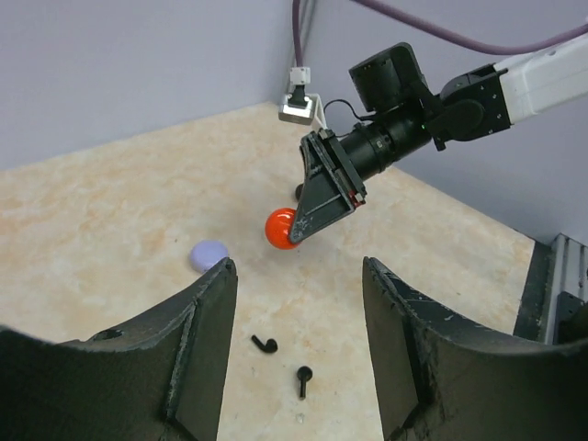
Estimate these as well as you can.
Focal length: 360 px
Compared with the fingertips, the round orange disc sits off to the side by 2.6 cm left.
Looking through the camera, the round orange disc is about 41.2 cm away.
